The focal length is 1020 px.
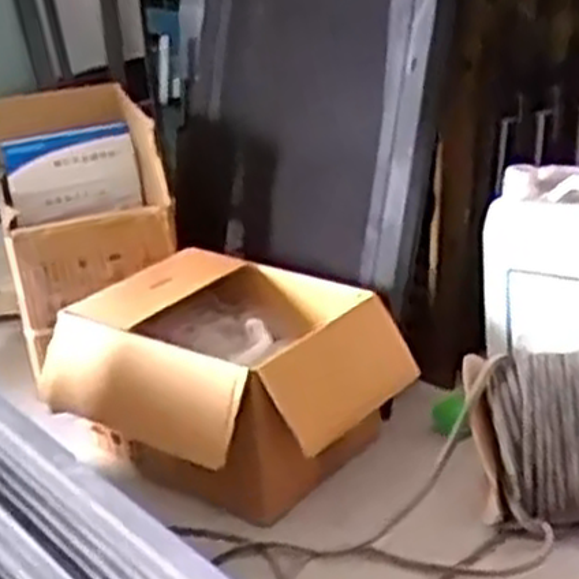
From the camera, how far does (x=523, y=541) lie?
4.588 ft

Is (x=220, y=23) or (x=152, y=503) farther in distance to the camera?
(x=220, y=23)

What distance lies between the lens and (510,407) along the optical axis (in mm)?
1360

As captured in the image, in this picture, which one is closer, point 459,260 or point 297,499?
point 297,499

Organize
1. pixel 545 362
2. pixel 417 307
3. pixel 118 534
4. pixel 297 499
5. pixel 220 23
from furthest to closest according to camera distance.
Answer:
pixel 220 23 > pixel 417 307 > pixel 297 499 > pixel 545 362 > pixel 118 534

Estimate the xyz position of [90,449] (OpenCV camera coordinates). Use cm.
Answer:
(-33.9, 27.3, 173.9)

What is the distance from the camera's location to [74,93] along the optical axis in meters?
2.081

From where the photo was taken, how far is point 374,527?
1.452 meters

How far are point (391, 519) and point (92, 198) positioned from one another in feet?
3.289

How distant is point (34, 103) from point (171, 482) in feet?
2.781

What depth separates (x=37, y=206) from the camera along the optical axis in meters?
2.026

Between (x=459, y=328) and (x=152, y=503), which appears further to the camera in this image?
(x=459, y=328)

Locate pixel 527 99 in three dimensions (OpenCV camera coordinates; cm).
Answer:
(41.2, -32.9, 174.3)

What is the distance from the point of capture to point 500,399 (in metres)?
1.378

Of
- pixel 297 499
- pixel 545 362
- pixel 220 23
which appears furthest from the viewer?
pixel 220 23

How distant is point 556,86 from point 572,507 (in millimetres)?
757

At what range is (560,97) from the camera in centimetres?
176.7

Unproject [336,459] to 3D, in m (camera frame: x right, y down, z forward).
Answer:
(0.076, 0.273, 1.630)

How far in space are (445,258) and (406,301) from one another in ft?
0.359

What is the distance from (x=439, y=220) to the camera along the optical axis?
1.703 m

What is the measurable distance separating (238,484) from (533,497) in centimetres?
46.3

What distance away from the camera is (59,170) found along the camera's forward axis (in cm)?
206.9

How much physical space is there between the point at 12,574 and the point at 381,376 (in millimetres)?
655
